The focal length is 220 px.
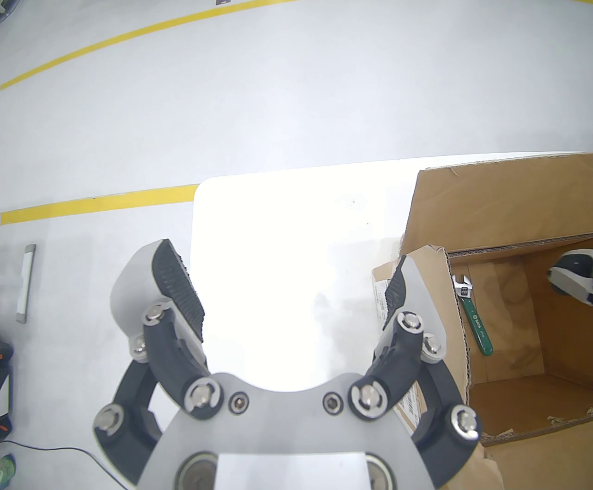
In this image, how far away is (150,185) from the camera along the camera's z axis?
4.262 feet

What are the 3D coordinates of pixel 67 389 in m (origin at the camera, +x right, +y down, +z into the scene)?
(-1.253, 0.794, 1.130)

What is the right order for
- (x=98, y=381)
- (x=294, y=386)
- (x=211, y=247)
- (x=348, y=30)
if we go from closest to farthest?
(x=294, y=386) → (x=211, y=247) → (x=98, y=381) → (x=348, y=30)

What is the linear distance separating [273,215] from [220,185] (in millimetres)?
151

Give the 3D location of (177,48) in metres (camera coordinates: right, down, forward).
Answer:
(-0.794, -1.422, 1.474)

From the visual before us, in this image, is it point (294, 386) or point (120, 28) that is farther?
point (120, 28)

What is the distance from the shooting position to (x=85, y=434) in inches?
41.75

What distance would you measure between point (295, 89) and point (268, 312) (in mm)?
1375

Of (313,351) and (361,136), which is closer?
(313,351)

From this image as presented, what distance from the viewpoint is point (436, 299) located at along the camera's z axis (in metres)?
0.190

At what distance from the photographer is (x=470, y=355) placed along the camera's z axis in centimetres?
38.5

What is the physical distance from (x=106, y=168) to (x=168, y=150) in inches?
17.84

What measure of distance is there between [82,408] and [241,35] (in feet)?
8.133

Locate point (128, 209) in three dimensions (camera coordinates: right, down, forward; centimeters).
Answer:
(-96.5, -23.2, 129.4)

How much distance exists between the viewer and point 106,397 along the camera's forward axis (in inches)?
43.08

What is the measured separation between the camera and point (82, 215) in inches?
52.44

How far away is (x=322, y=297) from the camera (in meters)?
0.446

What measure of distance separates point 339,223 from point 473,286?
0.280 meters

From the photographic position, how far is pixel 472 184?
21.5cm

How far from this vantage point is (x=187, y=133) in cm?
133.1

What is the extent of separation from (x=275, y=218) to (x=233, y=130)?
1066mm

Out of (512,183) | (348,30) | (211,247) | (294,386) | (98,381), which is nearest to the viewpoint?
(512,183)
